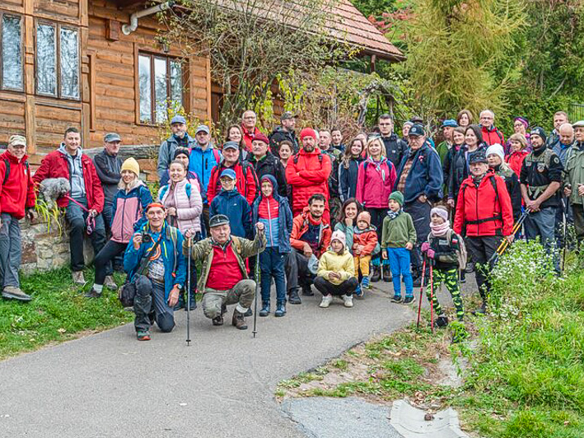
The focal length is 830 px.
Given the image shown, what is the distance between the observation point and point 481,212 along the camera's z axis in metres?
10.5

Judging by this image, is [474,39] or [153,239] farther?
[474,39]

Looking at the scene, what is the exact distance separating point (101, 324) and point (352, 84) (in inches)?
398

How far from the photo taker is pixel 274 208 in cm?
1121

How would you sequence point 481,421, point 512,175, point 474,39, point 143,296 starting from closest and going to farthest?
1. point 481,421
2. point 143,296
3. point 512,175
4. point 474,39

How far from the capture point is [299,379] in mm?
8230

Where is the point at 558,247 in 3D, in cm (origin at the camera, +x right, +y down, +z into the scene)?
(397, 42, 1221)

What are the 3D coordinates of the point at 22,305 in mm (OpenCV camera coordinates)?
(-3462, 1118, 10699)

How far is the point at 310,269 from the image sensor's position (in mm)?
11807

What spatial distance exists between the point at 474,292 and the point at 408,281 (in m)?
1.14

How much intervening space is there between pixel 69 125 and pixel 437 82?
32.5ft

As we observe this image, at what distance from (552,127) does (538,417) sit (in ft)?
65.7

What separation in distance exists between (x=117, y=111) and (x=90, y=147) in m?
1.62

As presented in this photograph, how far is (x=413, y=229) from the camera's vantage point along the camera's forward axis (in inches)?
469

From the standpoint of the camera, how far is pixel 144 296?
31.9 feet

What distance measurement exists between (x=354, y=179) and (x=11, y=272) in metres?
5.27

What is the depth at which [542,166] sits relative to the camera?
11858 millimetres

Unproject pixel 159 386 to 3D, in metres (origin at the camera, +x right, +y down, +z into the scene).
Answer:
(-1.25, 1.58, 7.80)

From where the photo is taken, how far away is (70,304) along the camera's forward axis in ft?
36.1

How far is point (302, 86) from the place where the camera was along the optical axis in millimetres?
16885

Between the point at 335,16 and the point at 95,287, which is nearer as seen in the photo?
the point at 95,287

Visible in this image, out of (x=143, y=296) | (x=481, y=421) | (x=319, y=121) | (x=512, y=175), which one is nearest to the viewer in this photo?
(x=481, y=421)
